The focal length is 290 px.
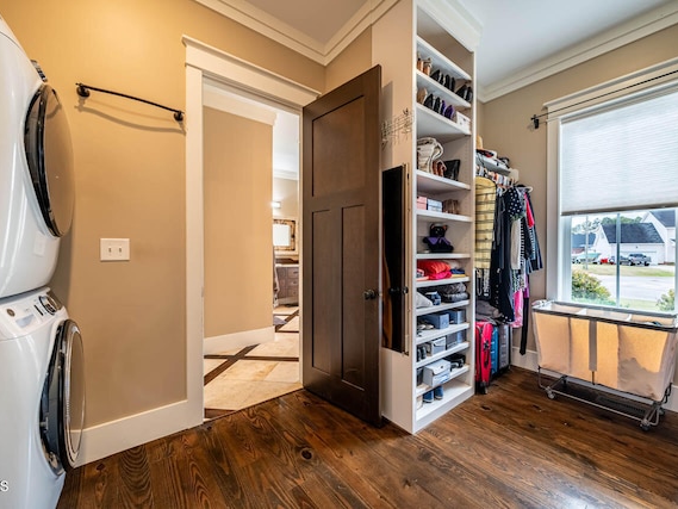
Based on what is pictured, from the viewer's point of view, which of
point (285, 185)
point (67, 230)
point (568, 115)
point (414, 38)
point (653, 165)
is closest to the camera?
point (67, 230)

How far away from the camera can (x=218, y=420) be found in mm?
1946

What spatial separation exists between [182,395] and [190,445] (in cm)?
29

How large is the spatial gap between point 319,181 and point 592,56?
2.45 meters

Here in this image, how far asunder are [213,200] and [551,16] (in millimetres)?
3285

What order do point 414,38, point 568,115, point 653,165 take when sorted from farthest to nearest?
1. point 568,115
2. point 653,165
3. point 414,38

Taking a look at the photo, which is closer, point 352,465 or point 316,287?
point 352,465

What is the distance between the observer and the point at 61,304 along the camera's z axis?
1.44 m

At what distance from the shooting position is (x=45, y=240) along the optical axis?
1200 millimetres

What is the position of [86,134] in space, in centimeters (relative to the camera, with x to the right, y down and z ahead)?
(-132, -63, 158)

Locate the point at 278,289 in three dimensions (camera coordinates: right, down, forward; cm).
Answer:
(-113, 65, 551)

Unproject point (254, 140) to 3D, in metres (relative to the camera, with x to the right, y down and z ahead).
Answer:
(-0.97, -1.33, 3.40)

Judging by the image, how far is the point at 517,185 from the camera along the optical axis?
8.93ft

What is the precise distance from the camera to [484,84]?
2.89m

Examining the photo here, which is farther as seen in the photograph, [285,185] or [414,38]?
[285,185]

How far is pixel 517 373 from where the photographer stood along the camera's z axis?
102 inches

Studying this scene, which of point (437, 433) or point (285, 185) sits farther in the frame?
point (285, 185)

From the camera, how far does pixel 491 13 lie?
6.65 ft

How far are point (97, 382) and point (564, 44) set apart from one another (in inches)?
159

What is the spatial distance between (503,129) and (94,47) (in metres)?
3.24

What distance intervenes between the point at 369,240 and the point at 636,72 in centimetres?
240

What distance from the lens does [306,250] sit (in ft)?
7.67

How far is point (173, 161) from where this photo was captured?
1802mm
